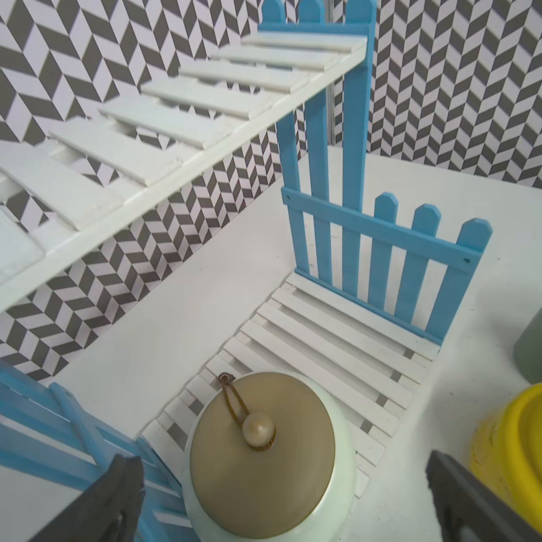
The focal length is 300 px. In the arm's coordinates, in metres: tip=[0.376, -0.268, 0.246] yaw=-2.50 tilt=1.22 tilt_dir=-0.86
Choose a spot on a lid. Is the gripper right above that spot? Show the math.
Lid: at (259, 486)
Spot straight below the gripper: (302, 521)
Offset right in the picture ≈ -0.026 m
Offset up in the picture ≈ 0.017 m
Picture right, in the arm's axes = (cos(yaw), sin(yaw)) = (cos(-2.50), sin(-2.50)) = (-0.801, -0.598)
Picture up, in the arm's axes = (-sin(yaw), cos(yaw)) = (0.598, -0.801)
Move = offset right · picture right + offset up · picture up = -0.026 · (-0.801, -0.598) + 0.017 · (0.598, -0.801) = (0.031, 0.002) m
Target = tip + move = (0.376, -0.268) + (0.031, 0.002) = (0.407, -0.266) m
Length of the move = √(0.031² + 0.002²) = 0.031 m
Lined up (within 0.02 m)? 0.031 ≥ 0.02, so no
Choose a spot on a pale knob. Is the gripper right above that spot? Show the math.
Pale knob: at (259, 427)
Spot straight below the gripper: (302, 521)
Offset right in the picture ≈ -0.023 m
Offset up in the picture ≈ 0.046 m
Picture right, in the arm's axes = (cos(yaw), sin(yaw)) = (cos(-2.50), sin(-2.50)) = (-0.801, -0.598)
Picture up, in the arm's axes = (-sin(yaw), cos(yaw)) = (0.598, -0.801)
Move = offset right · picture right + offset up · picture up = -0.023 · (-0.801, -0.598) + 0.046 · (0.598, -0.801) = (0.046, -0.023) m
Target = tip + move = (0.376, -0.268) + (0.046, -0.023) = (0.422, -0.291) m
Length of the move = √(0.046² + (-0.023)²) = 0.051 m
Lined up (within 0.02 m)? 0.051 ≥ 0.02, so no
